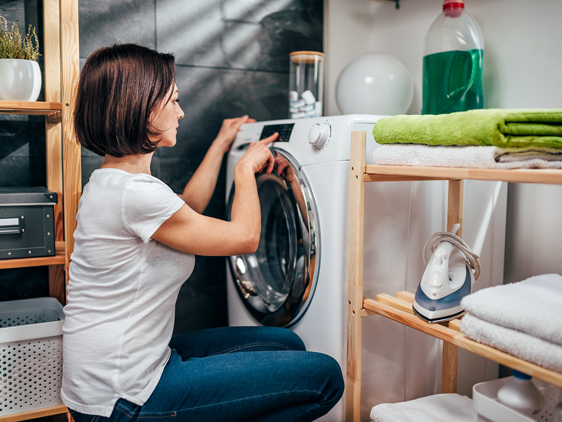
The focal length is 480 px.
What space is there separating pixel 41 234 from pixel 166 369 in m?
0.62

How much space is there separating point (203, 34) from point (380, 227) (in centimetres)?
110

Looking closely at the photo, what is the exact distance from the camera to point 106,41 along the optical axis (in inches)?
69.7

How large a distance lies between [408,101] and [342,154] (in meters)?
0.64

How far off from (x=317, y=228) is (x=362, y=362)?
0.41 meters

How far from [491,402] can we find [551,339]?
0.90 ft

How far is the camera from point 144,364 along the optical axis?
1086 mm

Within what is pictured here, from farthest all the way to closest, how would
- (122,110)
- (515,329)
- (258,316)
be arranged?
(258,316)
(122,110)
(515,329)

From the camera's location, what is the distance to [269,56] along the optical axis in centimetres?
207

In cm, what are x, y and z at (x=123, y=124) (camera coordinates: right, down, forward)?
(-37, -20, 112)

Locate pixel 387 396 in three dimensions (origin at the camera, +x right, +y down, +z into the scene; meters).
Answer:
(0.31, 0.55, 1.45)

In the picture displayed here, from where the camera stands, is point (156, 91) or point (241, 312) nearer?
point (156, 91)

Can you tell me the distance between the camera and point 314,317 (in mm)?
1423

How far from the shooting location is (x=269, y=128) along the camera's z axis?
5.32 ft

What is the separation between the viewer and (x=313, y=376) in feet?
3.91

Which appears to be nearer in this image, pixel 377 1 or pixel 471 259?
pixel 471 259

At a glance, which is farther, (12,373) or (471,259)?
(12,373)

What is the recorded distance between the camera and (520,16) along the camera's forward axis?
1.62 meters

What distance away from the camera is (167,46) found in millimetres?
1872

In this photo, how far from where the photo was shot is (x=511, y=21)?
165 cm

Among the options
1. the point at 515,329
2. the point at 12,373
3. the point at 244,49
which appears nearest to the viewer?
the point at 515,329

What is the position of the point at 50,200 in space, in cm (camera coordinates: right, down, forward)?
(-70, -3, 144)

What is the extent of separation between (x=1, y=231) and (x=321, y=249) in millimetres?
928
